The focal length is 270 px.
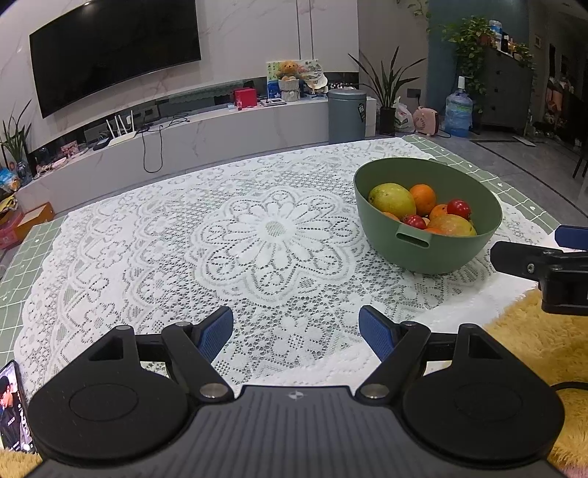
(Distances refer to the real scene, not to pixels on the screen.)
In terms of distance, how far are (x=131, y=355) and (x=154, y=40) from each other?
1941mm

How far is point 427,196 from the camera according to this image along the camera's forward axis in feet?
1.20

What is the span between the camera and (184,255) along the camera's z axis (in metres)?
0.36

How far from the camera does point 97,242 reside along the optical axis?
40.3 centimetres

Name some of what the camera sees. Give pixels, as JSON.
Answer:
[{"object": "yellow furry cover", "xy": [532, 338]}, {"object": "white lace cloth", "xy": [272, 231]}, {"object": "phone", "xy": [13, 404]}, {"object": "table", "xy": [33, 239]}]

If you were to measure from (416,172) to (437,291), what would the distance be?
0.19m

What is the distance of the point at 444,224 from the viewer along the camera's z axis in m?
0.29

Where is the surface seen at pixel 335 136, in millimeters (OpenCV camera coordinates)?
(270, -729, 1721)

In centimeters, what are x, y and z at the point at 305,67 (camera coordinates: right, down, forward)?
(7.6, -129.6, 169.8)

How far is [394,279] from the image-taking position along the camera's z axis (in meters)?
0.31

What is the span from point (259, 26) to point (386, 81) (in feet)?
3.45

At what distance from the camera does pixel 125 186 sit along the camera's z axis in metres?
1.56

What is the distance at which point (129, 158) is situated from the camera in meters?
1.47

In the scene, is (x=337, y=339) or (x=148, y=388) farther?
(x=337, y=339)

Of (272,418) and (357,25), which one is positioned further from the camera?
(357,25)

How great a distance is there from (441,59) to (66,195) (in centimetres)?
335.4

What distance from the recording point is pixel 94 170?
4.614 ft
